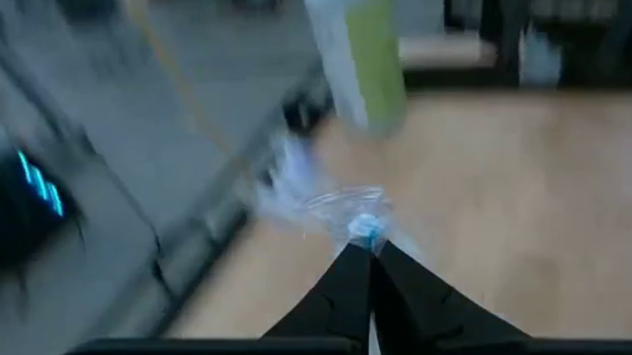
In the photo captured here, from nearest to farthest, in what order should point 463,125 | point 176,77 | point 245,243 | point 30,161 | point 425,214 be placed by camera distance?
point 425,214 → point 245,243 → point 463,125 → point 30,161 → point 176,77

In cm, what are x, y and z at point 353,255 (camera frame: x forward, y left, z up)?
(9.2, -0.9, -1.8)

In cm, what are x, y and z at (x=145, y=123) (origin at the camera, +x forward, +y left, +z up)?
(299.0, 124.8, 39.6)

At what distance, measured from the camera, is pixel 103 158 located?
2.77m

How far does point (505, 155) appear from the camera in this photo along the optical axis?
0.47 m

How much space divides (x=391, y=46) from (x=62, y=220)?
2244 mm

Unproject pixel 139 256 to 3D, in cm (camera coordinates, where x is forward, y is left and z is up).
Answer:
(187.2, 81.4, -36.6)

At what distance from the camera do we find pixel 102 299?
1726 mm

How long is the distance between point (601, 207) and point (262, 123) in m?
2.20

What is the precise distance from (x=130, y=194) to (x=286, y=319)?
2476 millimetres

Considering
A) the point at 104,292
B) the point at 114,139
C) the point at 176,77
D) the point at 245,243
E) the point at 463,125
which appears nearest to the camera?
the point at 245,243

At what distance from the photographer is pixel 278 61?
3129mm

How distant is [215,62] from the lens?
353.6cm

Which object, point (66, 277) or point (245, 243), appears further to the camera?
point (66, 277)

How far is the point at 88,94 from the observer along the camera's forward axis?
3.87 metres

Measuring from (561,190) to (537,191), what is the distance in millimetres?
24

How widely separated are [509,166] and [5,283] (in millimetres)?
2416

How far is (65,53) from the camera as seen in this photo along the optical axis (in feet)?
14.49

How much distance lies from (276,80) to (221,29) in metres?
1.70

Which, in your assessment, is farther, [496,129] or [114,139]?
[114,139]

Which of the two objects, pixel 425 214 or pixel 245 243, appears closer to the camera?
pixel 425 214

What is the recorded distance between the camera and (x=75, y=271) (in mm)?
1931

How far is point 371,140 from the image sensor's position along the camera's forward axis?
57.6cm
